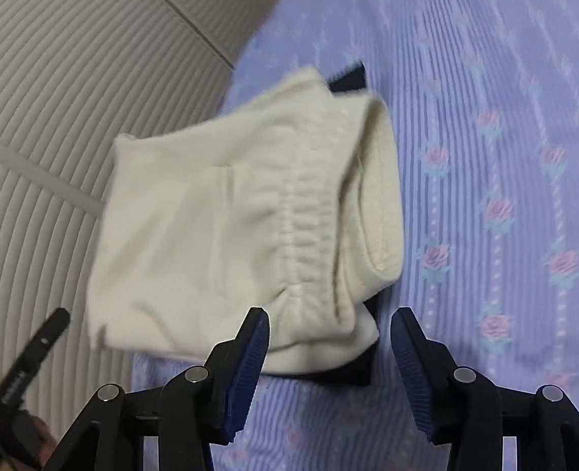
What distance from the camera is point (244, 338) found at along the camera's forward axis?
96 millimetres

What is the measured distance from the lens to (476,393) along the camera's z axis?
2.34 inches

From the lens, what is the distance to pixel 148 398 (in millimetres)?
71

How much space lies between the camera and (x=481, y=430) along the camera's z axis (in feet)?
0.159

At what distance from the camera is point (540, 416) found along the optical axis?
1.83 inches

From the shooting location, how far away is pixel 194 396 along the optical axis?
0.069 meters

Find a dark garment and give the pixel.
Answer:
[351, 77]

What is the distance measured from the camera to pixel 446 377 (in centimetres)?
6.8
